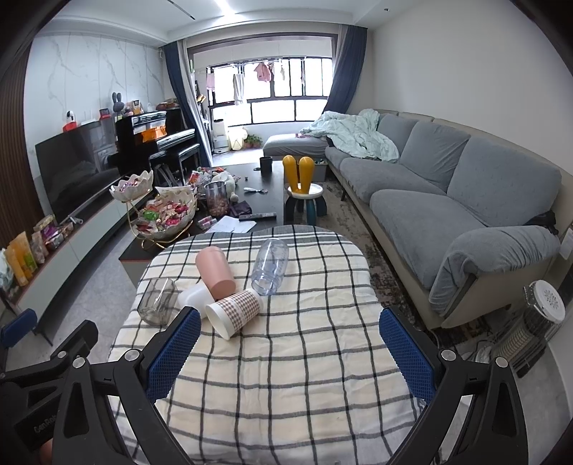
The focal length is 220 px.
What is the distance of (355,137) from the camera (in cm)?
198.4

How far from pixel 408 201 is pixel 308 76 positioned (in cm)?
409.4

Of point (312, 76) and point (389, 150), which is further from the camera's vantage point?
point (312, 76)

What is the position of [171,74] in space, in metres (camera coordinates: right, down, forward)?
(-1.832, -2.666, 2.245)

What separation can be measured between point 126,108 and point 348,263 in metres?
2.83

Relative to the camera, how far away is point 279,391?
0.941ft

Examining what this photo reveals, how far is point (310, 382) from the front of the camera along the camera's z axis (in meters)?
0.30

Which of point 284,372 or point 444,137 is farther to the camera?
point 444,137

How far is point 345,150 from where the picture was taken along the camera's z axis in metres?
1.86

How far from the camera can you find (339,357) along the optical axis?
33.2 cm

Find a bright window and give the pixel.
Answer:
(271,93)

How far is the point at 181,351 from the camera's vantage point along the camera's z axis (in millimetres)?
83

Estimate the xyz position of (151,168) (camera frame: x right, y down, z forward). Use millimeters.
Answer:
(-1556, -880, 2018)

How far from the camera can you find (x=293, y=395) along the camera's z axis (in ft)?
0.92

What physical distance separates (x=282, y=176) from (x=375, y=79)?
104.29 inches

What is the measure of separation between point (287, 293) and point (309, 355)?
14.9 cm

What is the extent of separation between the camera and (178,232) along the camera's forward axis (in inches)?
29.10
